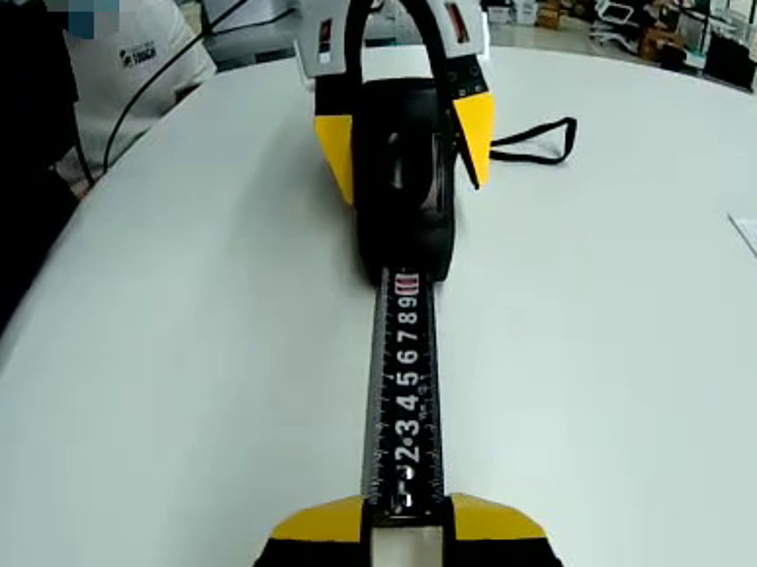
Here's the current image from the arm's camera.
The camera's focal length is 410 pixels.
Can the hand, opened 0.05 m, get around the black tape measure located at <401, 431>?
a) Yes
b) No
a) Yes

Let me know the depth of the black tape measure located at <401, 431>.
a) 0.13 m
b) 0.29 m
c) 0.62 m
a) 0.13 m

